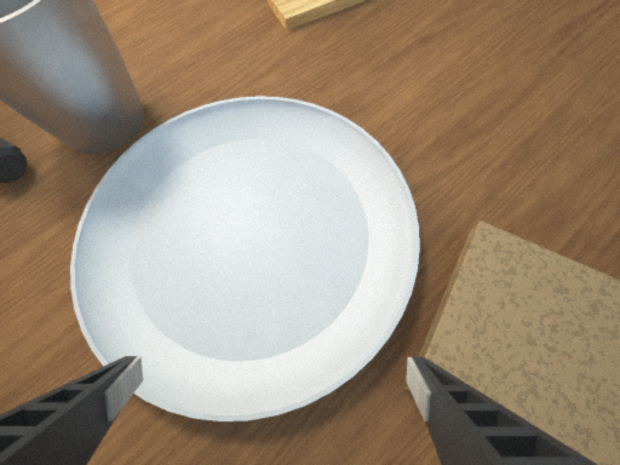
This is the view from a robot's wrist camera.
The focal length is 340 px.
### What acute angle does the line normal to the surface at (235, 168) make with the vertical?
About 0 deg.

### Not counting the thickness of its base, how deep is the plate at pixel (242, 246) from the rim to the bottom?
About 1.0 cm.

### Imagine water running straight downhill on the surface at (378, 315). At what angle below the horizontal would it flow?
About 26 deg.

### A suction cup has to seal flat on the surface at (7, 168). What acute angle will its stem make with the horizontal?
About 0 deg.

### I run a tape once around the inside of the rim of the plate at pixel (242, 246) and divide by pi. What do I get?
About 16.0 cm.

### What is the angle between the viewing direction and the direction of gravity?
About 24 deg.

